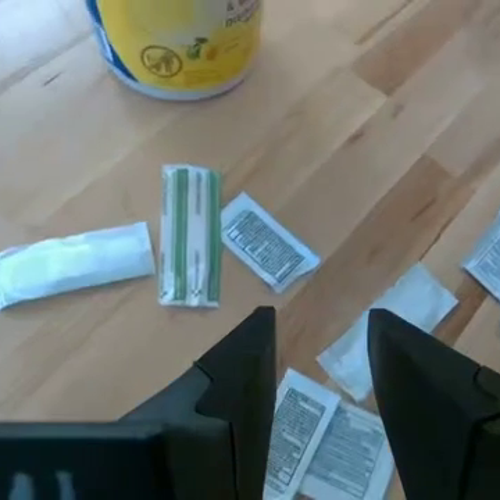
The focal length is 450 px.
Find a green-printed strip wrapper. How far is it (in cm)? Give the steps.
Pixel: (190, 182)
Opposite edges: (161, 236), (220, 236)
Size in the image = 220 - 161 = 59 px
Real size ~ 3.4 cm
Depth = focal length * real size / size in the image = 450 * 3.4 / 59 = 25.9 cm
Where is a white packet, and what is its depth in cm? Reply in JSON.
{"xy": [42, 270], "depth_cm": 24.7}
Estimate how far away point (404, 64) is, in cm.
33.5
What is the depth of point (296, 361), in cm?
24.9
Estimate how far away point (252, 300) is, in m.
0.258
